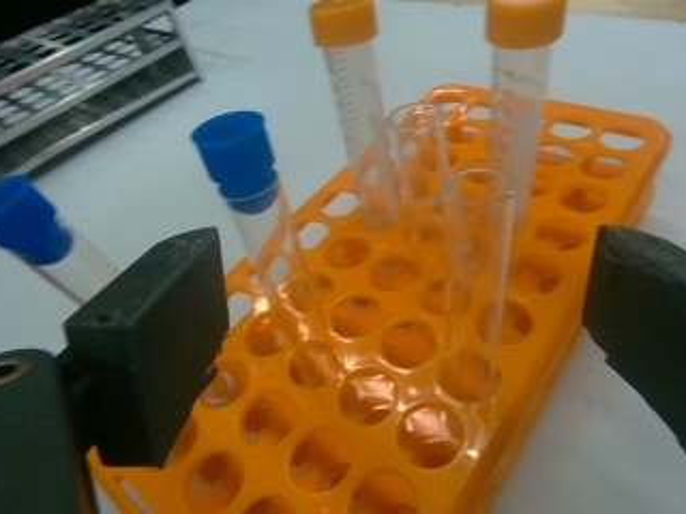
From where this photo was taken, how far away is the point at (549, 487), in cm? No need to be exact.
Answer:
16 cm
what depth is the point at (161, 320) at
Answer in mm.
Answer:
75 mm
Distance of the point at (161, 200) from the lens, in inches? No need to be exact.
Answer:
13 in
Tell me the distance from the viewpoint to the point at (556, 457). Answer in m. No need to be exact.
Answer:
0.16 m
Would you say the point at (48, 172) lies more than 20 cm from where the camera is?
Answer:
yes
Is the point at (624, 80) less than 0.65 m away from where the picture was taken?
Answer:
yes
